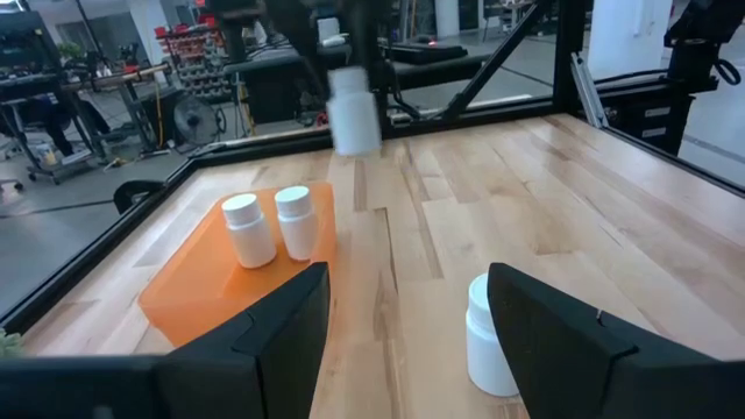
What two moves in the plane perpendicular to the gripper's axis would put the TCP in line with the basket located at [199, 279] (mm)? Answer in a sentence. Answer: Along its own axes, the gripper should go toward the basket located at [199, 279] by 169 mm left and 115 mm down.
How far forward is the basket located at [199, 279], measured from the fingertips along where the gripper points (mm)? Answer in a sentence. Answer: Looking down the gripper's axis, the fingertips are behind the basket located at [199, 279] by 199 mm.
